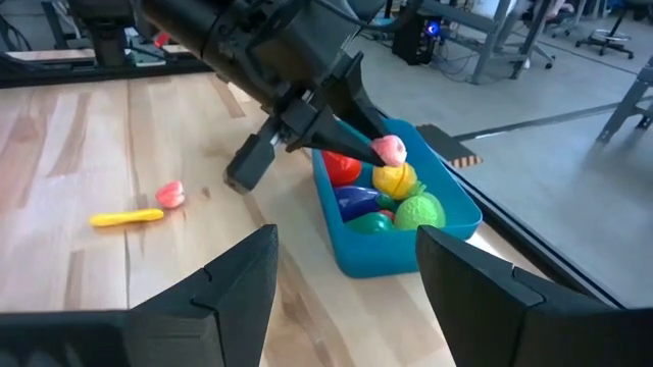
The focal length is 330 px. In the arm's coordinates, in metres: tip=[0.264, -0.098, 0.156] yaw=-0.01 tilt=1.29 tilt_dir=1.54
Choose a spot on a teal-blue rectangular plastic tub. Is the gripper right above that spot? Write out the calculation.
Teal-blue rectangular plastic tub: pixel (372, 255)
Going straight down, the gripper lands: below the image
Gap right in the image: about 0.040 m
Gap up in the image: about 0.109 m
Image right, in the arm's axes = (cos(yaw), sin(yaw)) = (cos(-0.01), sin(-0.01)) = (1.000, -0.010)
Image up, in the arm's axes = (-sin(yaw), cos(yaw)) = (0.010, 1.000)
Move = gap right * image right + gap up * image up = 0.040 * (1.000, -0.010) + 0.109 * (0.010, 1.000) = (0.041, 0.109) m
Target = tip + move = (0.264, -0.098) + (0.041, 0.109) = (0.305, 0.011) m
Distance to move = sqrt(0.041^2 + 0.109^2) = 0.116 m
Lined up (within 0.02 m)? 0.116 >= 0.02, so no
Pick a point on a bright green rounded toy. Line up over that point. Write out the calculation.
Bright green rounded toy: pixel (420, 212)
Going straight down, the gripper lands: below the image
Gap right in the image: about 0.089 m
Gap up in the image: about 0.158 m
Image right, in the arm's axes = (cos(yaw), sin(yaw)) = (cos(-0.01), sin(-0.01)) = (1.000, -0.010)
Image up, in the arm's axes = (-sin(yaw), cos(yaw)) = (0.010, 1.000)
Move = gap right * image right + gap up * image up = 0.089 * (1.000, -0.010) + 0.158 * (0.010, 1.000) = (0.091, 0.157) m
Target = tip + move = (0.264, -0.098) + (0.091, 0.157) = (0.355, 0.059) m
Distance to move = sqrt(0.091^2 + 0.157^2) = 0.181 m
Already lined up (within 0.02 m)? 0.181 >= 0.02, so no
